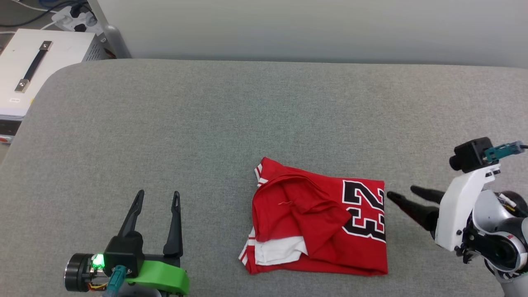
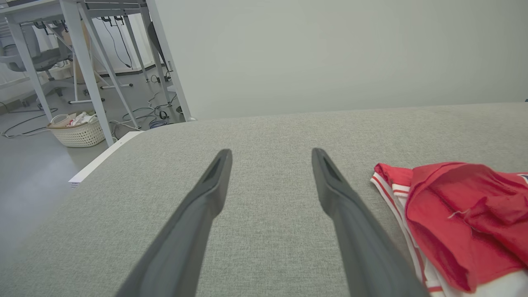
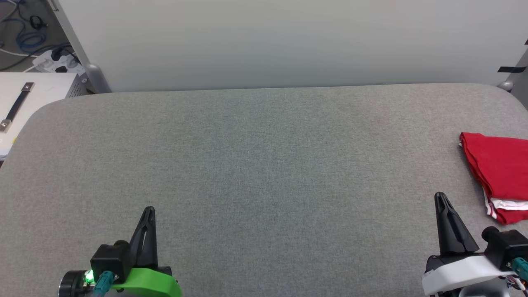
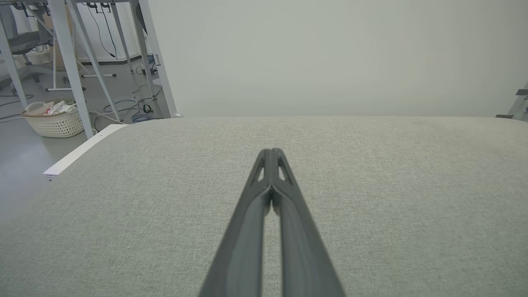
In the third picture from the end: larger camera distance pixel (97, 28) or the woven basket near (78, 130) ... pixel (97, 28)
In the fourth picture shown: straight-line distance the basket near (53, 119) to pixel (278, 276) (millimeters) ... 1520
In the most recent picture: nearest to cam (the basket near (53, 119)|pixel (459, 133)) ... pixel (459, 133)
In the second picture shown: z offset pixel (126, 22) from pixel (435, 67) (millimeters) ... 1432
